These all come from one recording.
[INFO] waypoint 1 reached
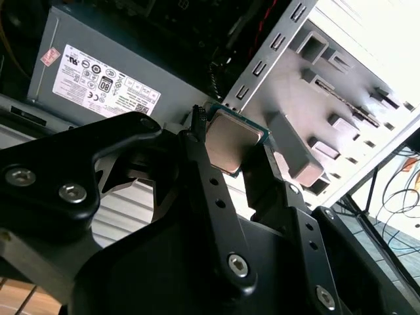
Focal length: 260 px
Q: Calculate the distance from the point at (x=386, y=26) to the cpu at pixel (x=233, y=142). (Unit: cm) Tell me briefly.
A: About 33.7 centimeters.
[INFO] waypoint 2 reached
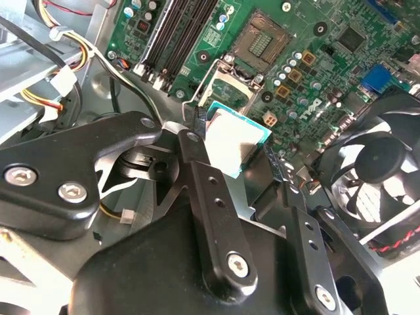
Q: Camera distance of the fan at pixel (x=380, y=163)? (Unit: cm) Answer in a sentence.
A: It's 18.1 centimeters away.
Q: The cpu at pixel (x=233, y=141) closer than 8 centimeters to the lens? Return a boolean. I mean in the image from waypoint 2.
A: False
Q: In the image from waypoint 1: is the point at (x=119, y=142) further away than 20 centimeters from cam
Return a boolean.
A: False
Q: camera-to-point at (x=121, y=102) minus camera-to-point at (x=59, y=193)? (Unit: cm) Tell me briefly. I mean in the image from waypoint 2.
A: By about 21.4 centimeters.
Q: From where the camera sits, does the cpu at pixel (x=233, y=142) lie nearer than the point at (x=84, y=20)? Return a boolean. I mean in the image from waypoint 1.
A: True
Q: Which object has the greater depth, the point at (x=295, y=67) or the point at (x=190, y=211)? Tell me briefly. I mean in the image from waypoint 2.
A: The point at (x=295, y=67), by depth.
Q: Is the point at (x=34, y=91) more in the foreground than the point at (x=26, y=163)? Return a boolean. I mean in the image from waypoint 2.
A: False
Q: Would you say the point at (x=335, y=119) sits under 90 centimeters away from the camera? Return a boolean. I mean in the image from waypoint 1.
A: True
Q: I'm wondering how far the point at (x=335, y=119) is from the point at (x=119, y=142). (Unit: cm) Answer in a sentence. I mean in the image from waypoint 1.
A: I'd say 38.5 centimeters.
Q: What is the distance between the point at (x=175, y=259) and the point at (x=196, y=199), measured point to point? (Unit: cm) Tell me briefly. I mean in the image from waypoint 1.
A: ~2.1 centimeters
